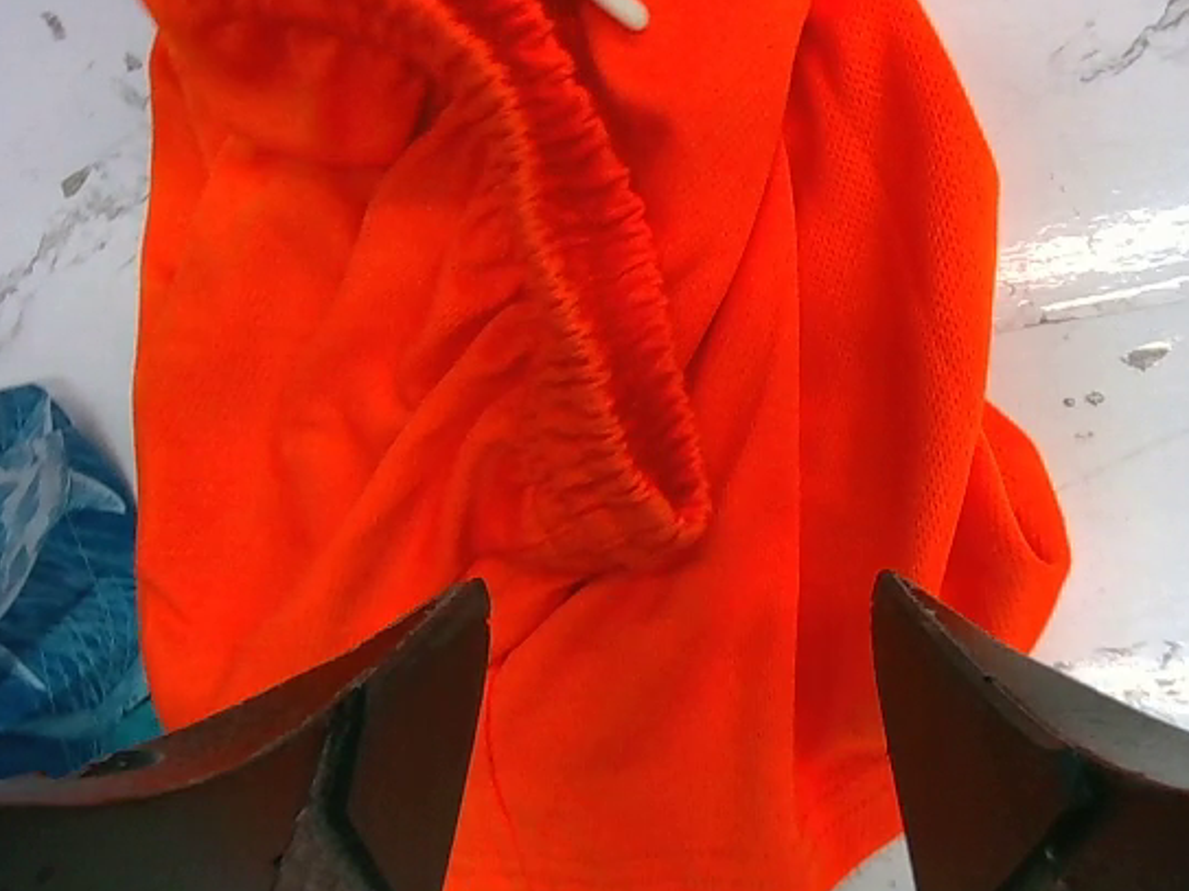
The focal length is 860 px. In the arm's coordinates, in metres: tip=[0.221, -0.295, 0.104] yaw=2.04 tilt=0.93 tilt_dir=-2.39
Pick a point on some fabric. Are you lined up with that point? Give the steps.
Fabric: pixel (557, 305)
Going straight down, the gripper lands at: (764, 572)
Error right in the picture ~ -0.034 m
Error up in the picture ~ 0.057 m
Picture right, in the arm's axes = (cos(yaw), sin(yaw)) = (cos(2.04), sin(2.04)) = (-0.452, 0.892)
Picture up, in the arm's axes = (-sin(yaw), cos(yaw)) = (-0.892, -0.452)
Move = error right * picture right + error up * picture up = -0.034 * (-0.452, 0.892) + 0.057 * (-0.892, -0.452) = (-0.035, -0.056) m
Target = tip + move = (0.221, -0.295) + (-0.035, -0.056) = (0.186, -0.351) m
Length of the move = sqrt((-0.035)**2 + (-0.056)**2) = 0.066 m
Lined up (within 0.02 m)? 0.066 >= 0.02, so no
